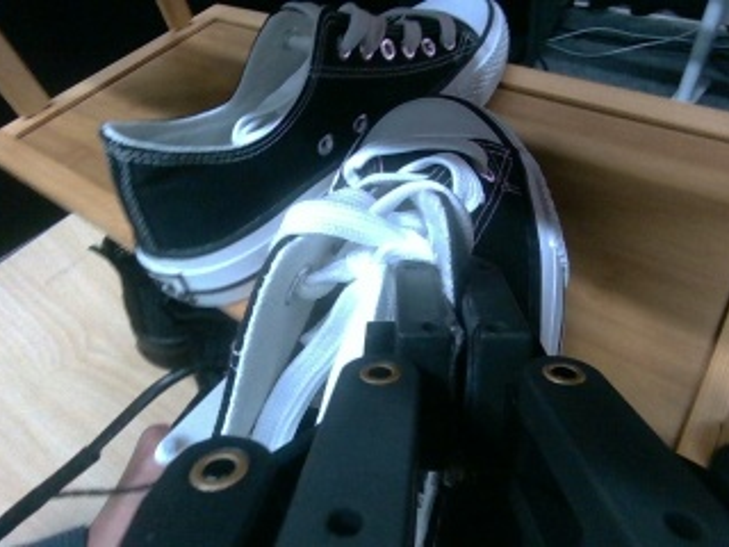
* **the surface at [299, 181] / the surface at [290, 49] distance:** 6 centimetres.
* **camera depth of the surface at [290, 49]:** 22 centimetres.
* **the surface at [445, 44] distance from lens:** 24 centimetres.
